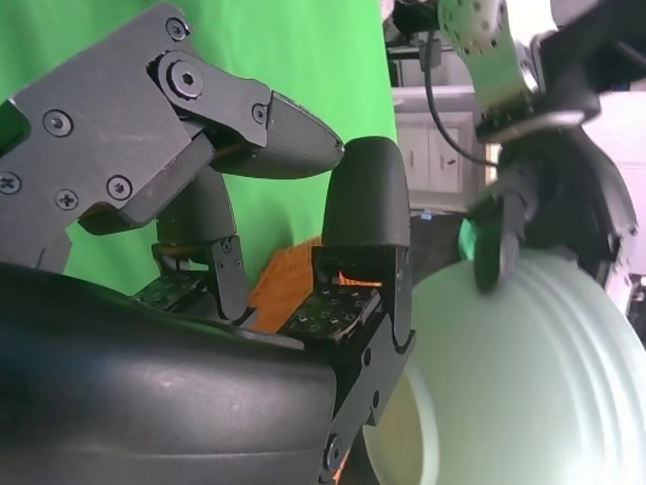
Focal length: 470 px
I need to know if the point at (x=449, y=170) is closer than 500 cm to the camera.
Yes
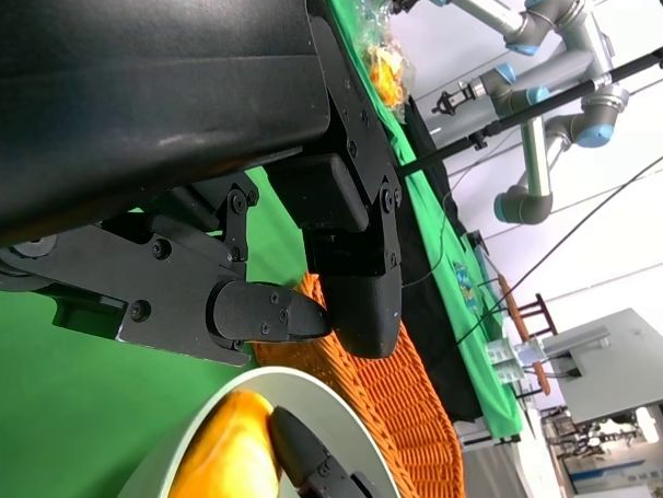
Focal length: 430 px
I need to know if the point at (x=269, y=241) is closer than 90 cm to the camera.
Yes
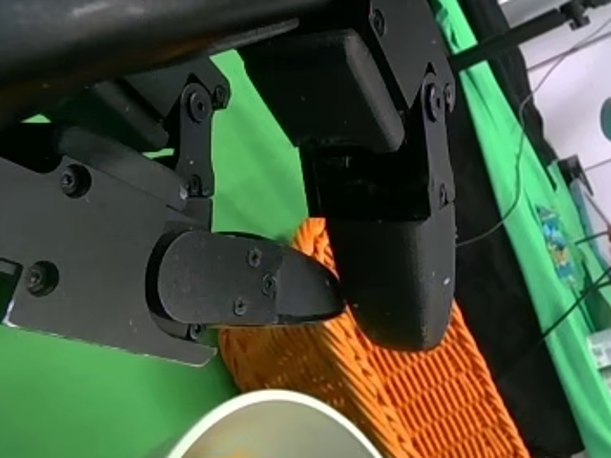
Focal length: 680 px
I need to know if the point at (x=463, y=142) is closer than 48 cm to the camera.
No
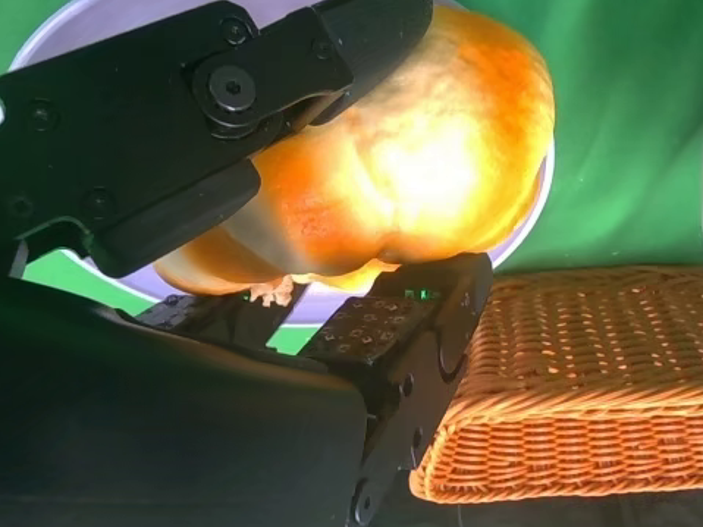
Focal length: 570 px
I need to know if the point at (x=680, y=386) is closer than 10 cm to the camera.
No
